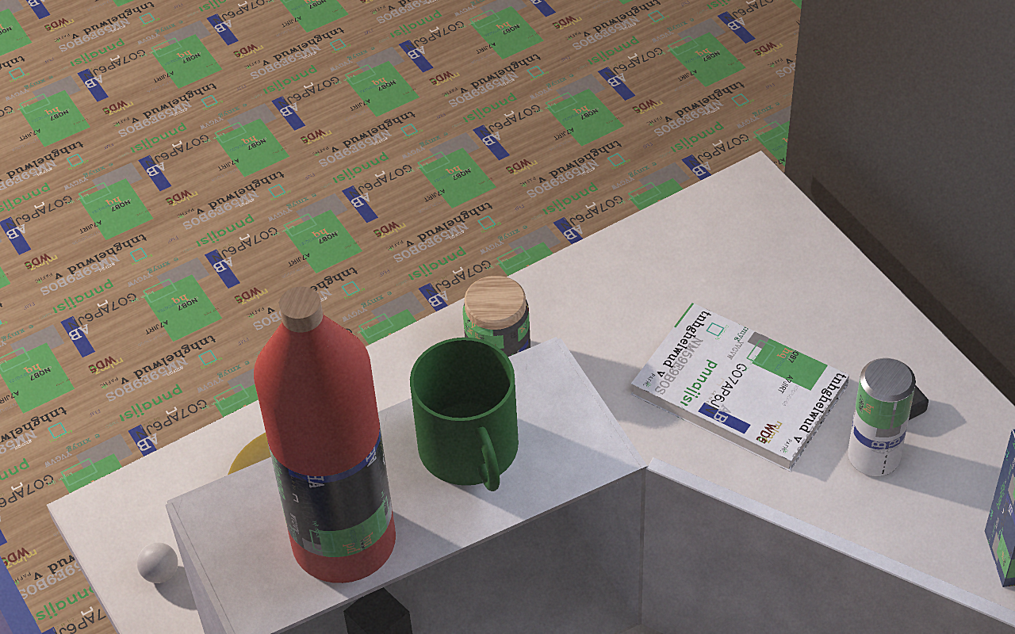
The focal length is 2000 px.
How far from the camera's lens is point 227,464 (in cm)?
205.0

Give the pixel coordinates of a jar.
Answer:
(498,314)

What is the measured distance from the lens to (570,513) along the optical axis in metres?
1.98

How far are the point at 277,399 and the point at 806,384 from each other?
761mm

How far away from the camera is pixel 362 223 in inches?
125.84

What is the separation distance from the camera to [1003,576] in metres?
1.92

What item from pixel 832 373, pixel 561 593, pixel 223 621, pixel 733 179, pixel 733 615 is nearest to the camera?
pixel 223 621

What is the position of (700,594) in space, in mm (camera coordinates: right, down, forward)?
(176, 253, 1814)

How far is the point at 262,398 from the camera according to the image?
148.1 centimetres

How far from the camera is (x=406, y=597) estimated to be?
1.94 meters

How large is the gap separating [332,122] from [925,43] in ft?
5.00

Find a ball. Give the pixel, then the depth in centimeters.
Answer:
[157, 563], 193.5 centimeters

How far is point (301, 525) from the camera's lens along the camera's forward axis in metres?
1.59

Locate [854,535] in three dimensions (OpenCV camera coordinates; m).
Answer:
(0.342, 0.215, 1.967)

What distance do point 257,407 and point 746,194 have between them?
605 mm

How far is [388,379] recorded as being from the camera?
2.11 metres

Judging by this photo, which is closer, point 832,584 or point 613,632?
point 832,584

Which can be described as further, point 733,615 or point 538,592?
point 538,592

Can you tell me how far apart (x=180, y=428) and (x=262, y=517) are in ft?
4.23
